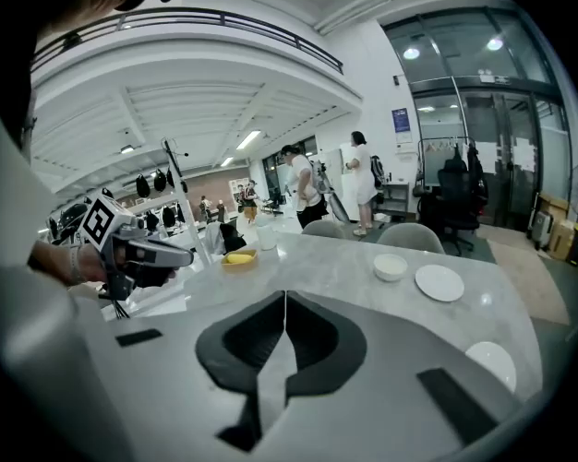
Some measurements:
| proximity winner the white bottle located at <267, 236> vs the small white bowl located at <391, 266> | the small white bowl |
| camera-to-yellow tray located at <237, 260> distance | 60 cm |
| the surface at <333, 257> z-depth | 54 cm |
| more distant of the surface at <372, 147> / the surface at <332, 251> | the surface at <372, 147> |
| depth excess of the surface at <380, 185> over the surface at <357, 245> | 149 cm |
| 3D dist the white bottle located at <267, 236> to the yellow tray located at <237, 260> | 18 cm |
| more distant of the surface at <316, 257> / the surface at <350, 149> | the surface at <350, 149> |
